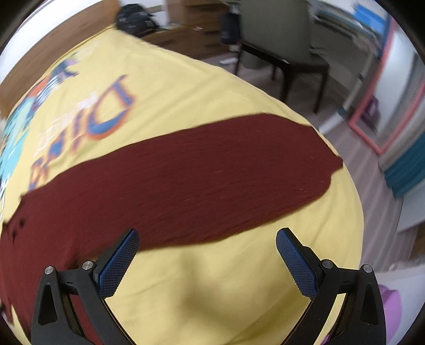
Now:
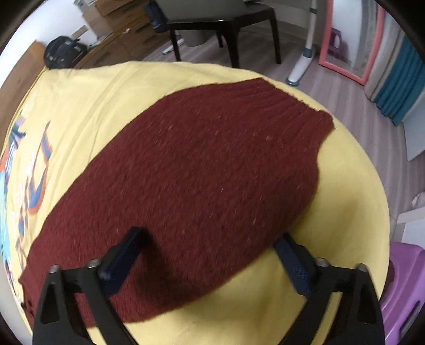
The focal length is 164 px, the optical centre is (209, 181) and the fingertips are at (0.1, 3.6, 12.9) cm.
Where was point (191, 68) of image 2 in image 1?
[270, 99]
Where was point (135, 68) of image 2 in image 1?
[231, 78]
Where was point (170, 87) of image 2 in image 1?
[263, 107]
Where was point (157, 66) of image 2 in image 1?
[248, 86]
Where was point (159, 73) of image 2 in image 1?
[252, 93]
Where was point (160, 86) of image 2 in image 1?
[256, 104]
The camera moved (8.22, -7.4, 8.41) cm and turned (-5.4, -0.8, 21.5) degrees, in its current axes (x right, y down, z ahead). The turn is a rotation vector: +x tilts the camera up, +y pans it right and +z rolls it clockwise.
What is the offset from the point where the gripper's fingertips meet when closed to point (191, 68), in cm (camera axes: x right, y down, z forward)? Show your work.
Match in image 1: (270, 99)
Lens distortion: too large to triangulate
Depth ~ 18.3 cm
Right of the camera ~ -2.5 cm
Down from the camera ~ -15.4 cm
Offset = (right, down, depth) - fingertips = (-2.5, -15.4, 18.3) - (0.1, 3.6, 12.9) = (-2.6, -19.0, 5.4) cm
Would the fingertips close on that exact spot? no
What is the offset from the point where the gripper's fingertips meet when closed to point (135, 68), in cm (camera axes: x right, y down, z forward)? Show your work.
Match in image 1: (231, 78)
Lens distortion: too large to triangulate
Depth ~ 19.7 cm
Right of the camera ~ -11.9 cm
Down from the camera ~ -18.1 cm
Offset = (right, down, depth) - fingertips = (-11.9, -18.1, 19.7) - (0.1, 3.6, 12.9) = (-12.0, -21.7, 6.8) cm
Would the fingertips close on that exact spot? no
